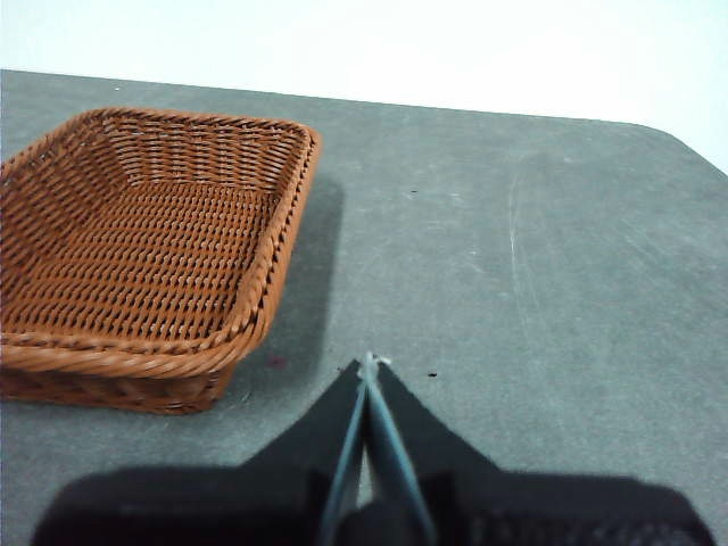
Euclidean distance, fingertips → the basket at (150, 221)?
around 12.3 inches
